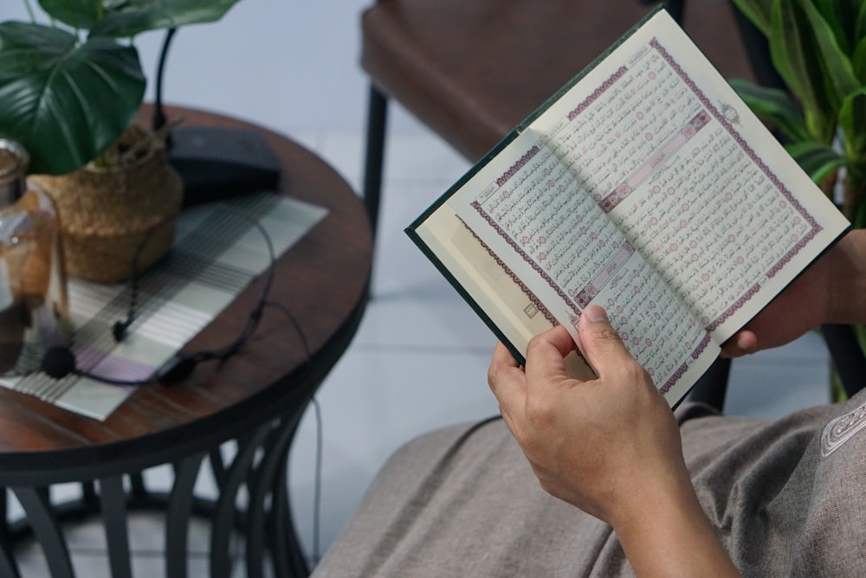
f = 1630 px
[request] Give me the range from the camera to the surface at (602, 459).
[reply] 1.013 meters
[request] Depth-wise, which is further back, the woven basket planter @ (117, 213) or the book page @ (692, 178)?
[reply] the woven basket planter
[request] Of the surface at (80, 431) and the surface at (429, 234), which is a longer way from the camera?
[reply] the surface at (80, 431)
[request] Distance of the open book @ (631, 210) from the lens?
[reply] 1.090 meters
[request] What's the distance to the surface at (198, 206) from the camera position?
[reply] 1.430 meters
[request] Estimate the real-world distance between the surface at (198, 206) and the book page @ (692, 178).
[reply] 0.499 meters
